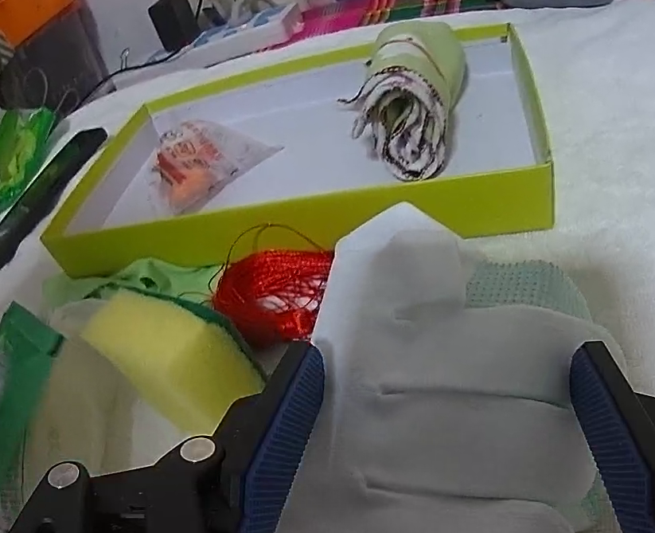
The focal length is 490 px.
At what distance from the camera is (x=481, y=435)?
10.2cm

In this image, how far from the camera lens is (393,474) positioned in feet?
0.339

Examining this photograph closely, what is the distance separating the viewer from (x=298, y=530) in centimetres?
10.3

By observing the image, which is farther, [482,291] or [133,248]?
[133,248]

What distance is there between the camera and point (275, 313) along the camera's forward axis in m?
0.199

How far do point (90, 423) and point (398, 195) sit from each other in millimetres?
157

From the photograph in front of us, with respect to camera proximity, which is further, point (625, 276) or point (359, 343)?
point (625, 276)

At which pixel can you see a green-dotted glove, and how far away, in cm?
(524,283), 12.0 cm

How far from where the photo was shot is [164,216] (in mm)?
285

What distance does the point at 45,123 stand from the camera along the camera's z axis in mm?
479

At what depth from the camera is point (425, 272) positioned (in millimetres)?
125

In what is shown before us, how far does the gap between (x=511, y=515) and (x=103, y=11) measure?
0.800 metres

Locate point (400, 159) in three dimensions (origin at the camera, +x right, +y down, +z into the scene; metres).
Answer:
(0.033, -0.049, 0.219)

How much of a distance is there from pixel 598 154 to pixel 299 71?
200mm

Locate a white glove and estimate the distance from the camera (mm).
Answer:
(438, 458), 102 mm

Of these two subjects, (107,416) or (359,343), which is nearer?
(359,343)

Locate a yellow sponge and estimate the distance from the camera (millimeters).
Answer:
(160, 346), 138 millimeters

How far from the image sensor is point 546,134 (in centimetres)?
17.1

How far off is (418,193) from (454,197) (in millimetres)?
14

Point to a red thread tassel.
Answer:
(275, 295)

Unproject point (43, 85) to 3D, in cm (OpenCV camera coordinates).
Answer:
(-43.0, -24.1, 59.1)
